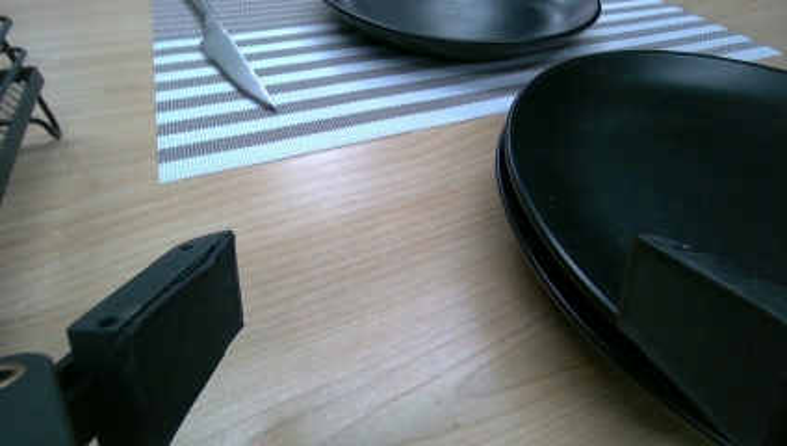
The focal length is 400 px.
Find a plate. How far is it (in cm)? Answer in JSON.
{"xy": [498, 25], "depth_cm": 30.2}
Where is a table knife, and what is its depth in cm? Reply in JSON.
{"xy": [219, 49], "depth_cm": 25.9}
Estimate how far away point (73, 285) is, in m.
0.142
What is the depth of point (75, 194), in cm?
17.1
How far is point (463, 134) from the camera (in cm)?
21.7
